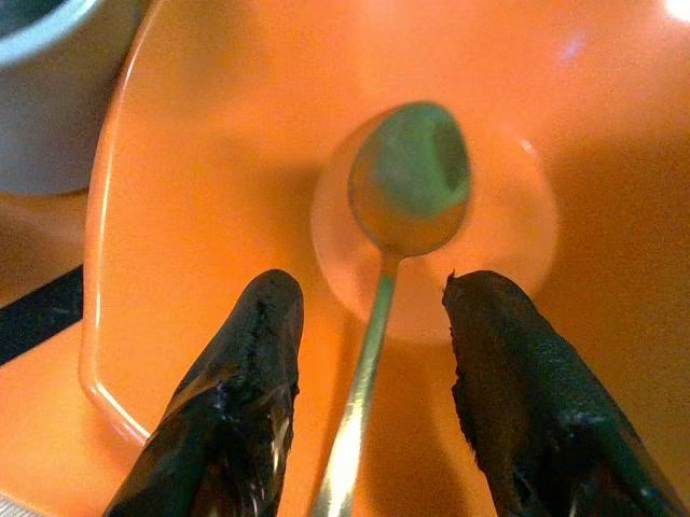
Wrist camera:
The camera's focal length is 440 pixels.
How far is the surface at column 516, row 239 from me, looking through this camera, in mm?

170 mm

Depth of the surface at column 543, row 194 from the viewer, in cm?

17.7 cm

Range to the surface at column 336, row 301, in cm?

14.5 cm

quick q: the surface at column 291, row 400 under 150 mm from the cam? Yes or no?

Yes

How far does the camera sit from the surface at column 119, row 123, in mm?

107 mm

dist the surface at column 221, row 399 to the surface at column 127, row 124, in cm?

8.0 cm

